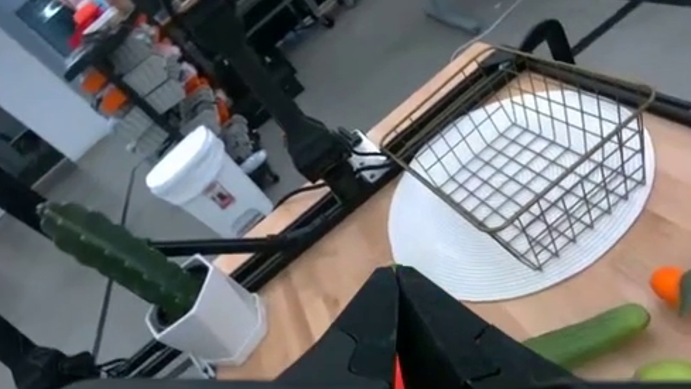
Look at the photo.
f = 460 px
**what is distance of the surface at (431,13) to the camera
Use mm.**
3254 millimeters

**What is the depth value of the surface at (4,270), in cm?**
495.9 centimeters

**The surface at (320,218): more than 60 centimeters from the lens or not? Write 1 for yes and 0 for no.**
1

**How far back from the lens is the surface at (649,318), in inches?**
15.7 inches

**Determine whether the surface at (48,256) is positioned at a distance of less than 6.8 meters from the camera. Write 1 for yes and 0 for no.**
1

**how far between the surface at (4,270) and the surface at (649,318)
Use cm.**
611.8 centimeters

